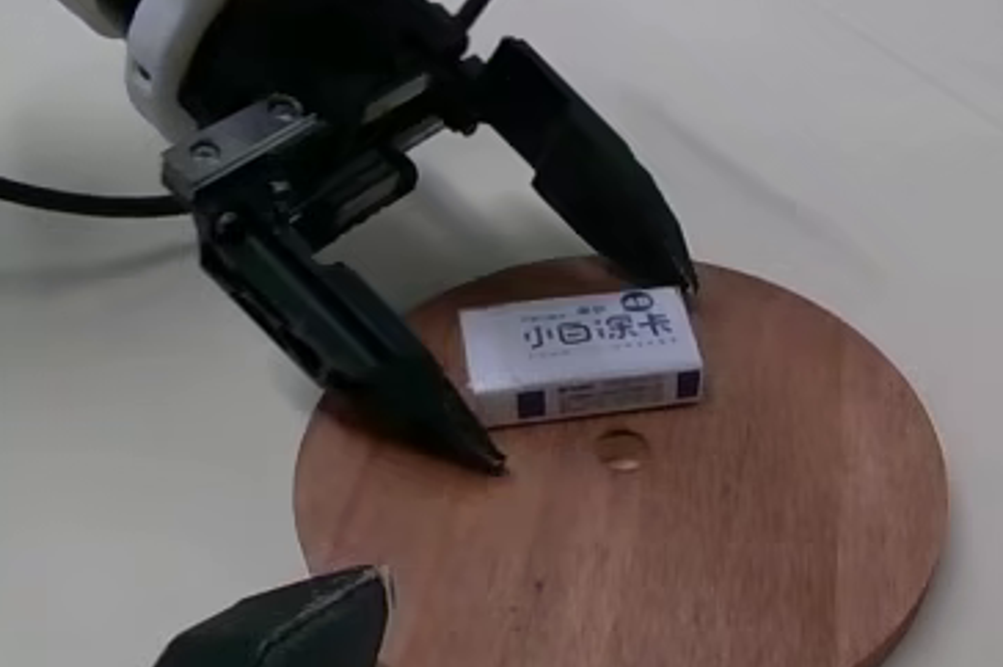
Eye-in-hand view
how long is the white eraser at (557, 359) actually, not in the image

~5.1 cm.

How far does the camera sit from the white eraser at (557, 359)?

~23.9 cm.

